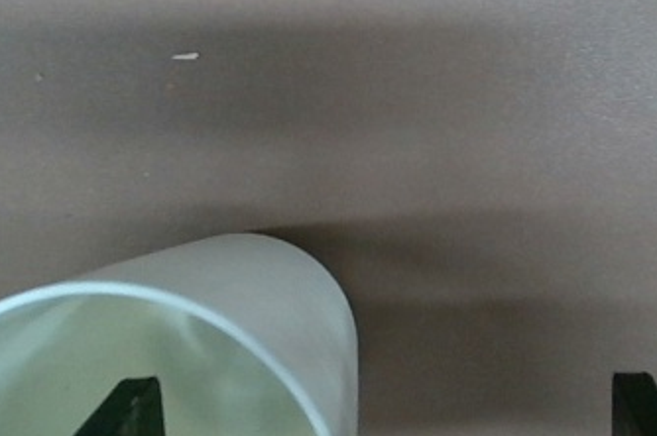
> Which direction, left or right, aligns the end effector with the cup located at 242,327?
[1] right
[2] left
2
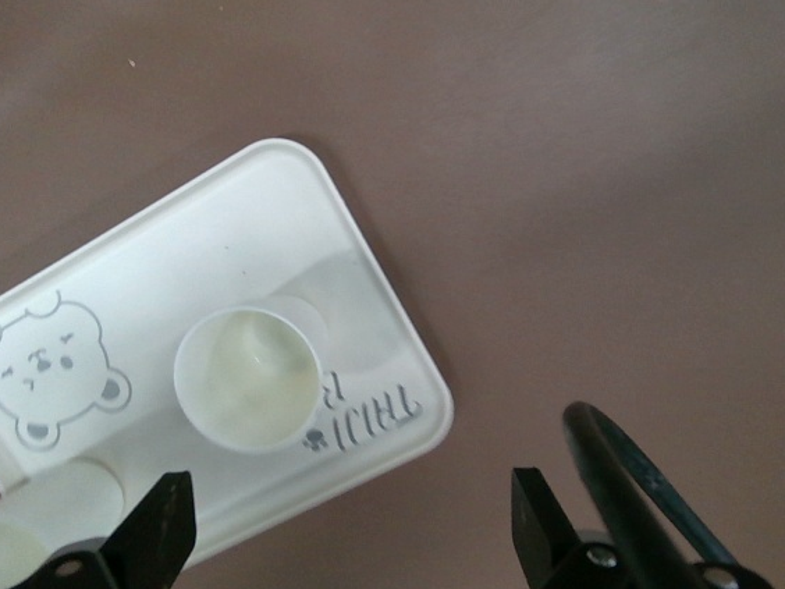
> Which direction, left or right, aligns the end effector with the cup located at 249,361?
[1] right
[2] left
2
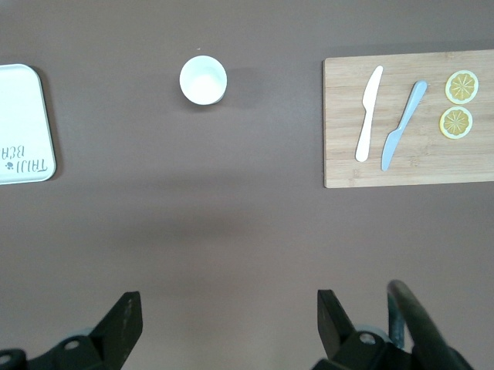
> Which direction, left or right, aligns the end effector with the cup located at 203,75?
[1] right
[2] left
2
